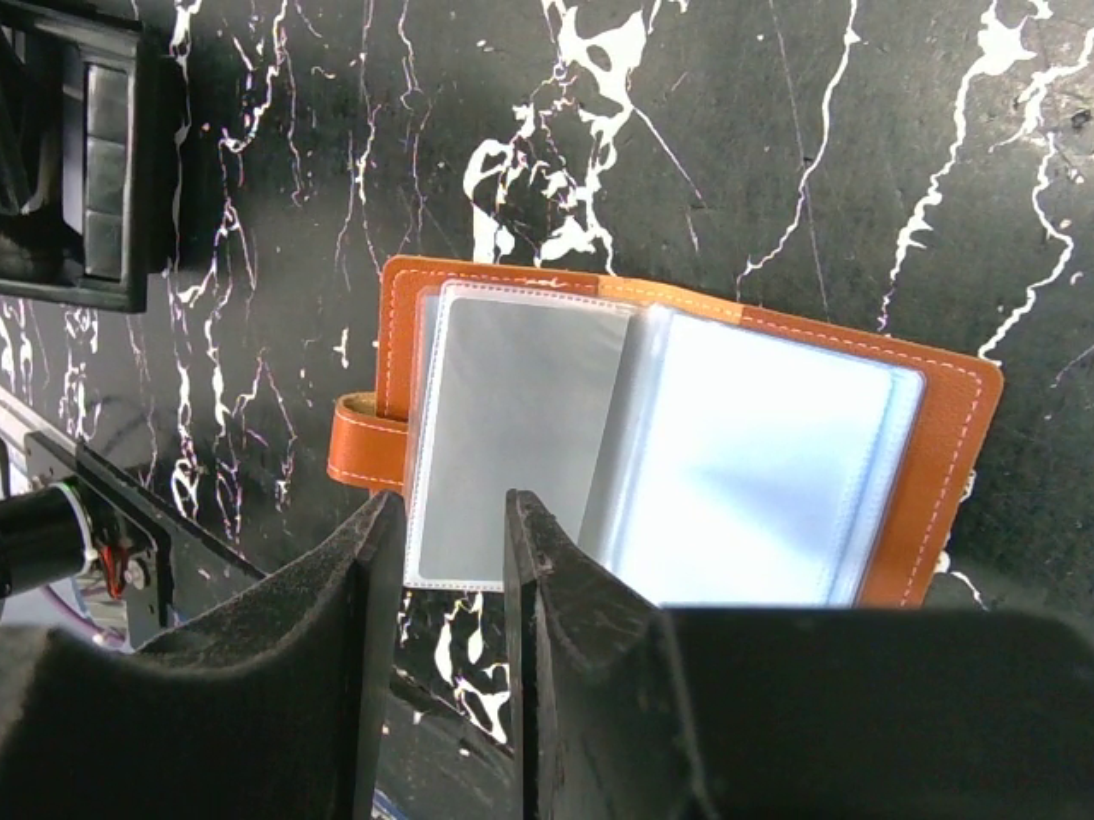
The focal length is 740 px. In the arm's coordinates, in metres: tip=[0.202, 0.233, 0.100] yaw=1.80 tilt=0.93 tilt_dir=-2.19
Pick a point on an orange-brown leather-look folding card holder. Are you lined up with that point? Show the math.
Orange-brown leather-look folding card holder: at (963, 380)
Going straight down, the gripper lands at: (631, 437)
Error right in the picture ≈ 0.076 m
Error up in the picture ≈ 0.024 m
Picture right, in the arm's axes = (cos(yaw), sin(yaw)) = (cos(1.80), sin(1.80)) = (-0.227, 0.974)
Picture up, in the arm's axes = (-sin(yaw), cos(yaw)) = (-0.974, -0.227)
Move = error right × picture right + error up × picture up = 0.076 × (-0.227, 0.974) + 0.024 × (-0.974, -0.227) = (-0.041, 0.069) m
Target = tip + move = (0.202, 0.233) + (-0.041, 0.069) = (0.161, 0.302) m
Distance to move = √((-0.041)² + 0.069²) = 0.080 m
Lined up (within 0.02 m)? 0.080 ≥ 0.02, so no
